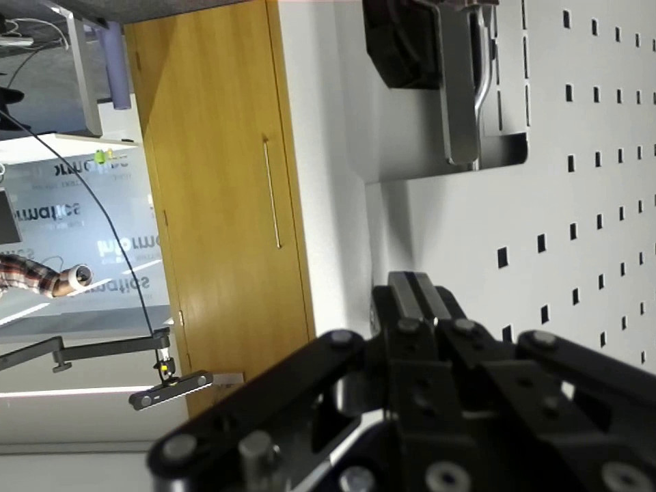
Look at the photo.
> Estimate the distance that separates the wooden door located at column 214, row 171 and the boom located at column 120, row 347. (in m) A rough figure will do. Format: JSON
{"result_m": 2.2}
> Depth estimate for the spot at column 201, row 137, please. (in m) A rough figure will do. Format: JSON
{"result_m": 3.0}
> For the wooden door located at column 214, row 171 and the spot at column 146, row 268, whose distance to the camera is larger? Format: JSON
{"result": "spot at column 146, row 268"}
